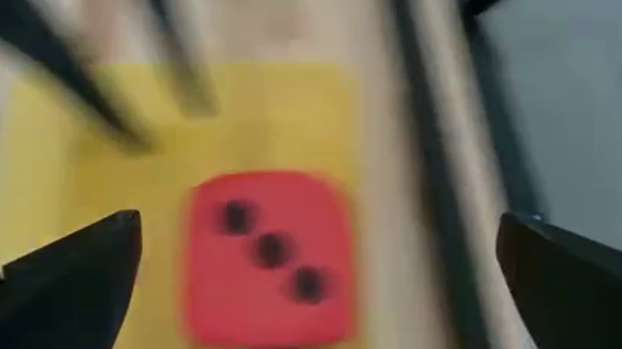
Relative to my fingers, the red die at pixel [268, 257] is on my left.
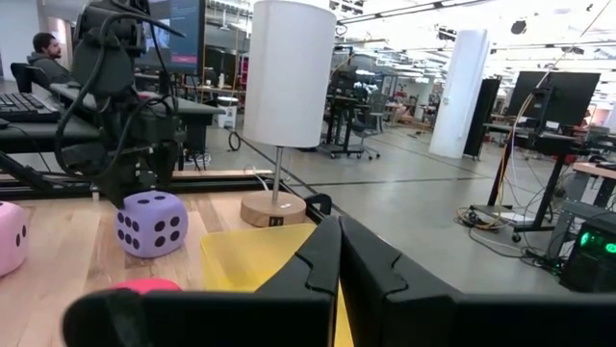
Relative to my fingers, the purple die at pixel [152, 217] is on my left.
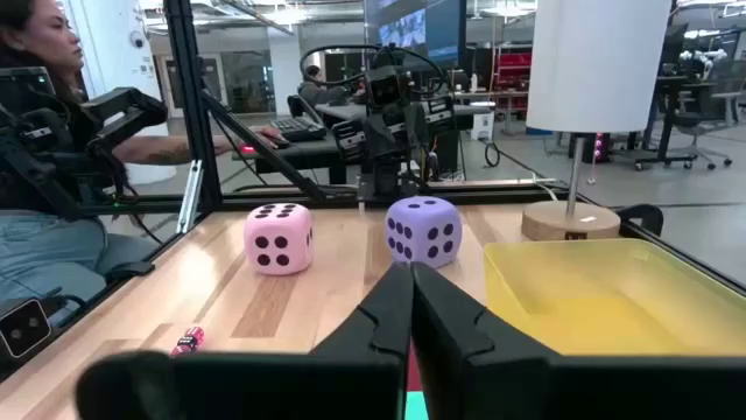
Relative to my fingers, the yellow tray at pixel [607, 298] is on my right.
